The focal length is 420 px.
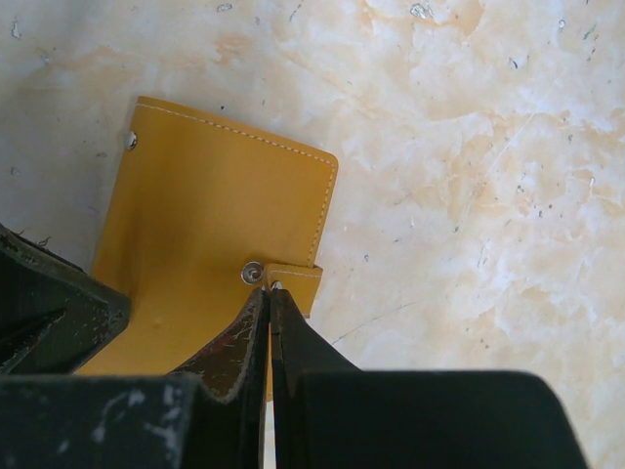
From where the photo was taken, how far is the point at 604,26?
230mm

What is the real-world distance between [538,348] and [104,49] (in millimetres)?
260

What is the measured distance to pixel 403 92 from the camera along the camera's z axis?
0.191m

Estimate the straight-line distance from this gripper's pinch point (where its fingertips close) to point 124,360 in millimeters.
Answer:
60

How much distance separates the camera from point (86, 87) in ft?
0.469

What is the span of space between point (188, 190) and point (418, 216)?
0.109 meters

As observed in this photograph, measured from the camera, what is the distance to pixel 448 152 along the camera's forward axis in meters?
0.204

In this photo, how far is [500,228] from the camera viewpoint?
22.3cm

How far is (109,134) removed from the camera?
0.148 m

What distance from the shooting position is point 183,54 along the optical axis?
0.154 m

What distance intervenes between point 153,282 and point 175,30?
9.3 centimetres

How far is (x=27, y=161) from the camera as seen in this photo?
0.456ft

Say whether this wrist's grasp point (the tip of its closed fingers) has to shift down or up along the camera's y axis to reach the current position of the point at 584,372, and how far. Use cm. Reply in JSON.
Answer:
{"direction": "down", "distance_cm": 6.2}

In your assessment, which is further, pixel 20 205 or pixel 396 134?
pixel 396 134

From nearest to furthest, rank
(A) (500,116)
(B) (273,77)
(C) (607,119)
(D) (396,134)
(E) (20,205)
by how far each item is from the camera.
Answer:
(E) (20,205), (B) (273,77), (D) (396,134), (A) (500,116), (C) (607,119)

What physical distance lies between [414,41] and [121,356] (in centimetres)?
17.7

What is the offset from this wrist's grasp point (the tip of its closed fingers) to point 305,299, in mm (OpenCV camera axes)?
(11, 5, 24)

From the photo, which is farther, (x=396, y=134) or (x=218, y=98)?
(x=396, y=134)

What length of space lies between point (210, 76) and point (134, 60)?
28 mm

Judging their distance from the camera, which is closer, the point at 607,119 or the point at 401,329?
the point at 401,329

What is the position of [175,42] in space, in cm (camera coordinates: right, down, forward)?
(-5.1, -7.1, 15.2)

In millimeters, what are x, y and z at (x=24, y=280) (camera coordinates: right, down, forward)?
(-60, 10, 84)

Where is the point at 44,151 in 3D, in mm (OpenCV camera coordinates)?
(-94, -29, 140)

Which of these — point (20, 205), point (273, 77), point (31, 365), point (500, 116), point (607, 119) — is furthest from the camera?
point (607, 119)

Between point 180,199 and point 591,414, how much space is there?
282 millimetres

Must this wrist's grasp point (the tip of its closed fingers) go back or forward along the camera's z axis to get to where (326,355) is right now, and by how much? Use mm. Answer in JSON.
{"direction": "back", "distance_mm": 62}

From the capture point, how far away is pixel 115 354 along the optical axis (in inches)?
5.85
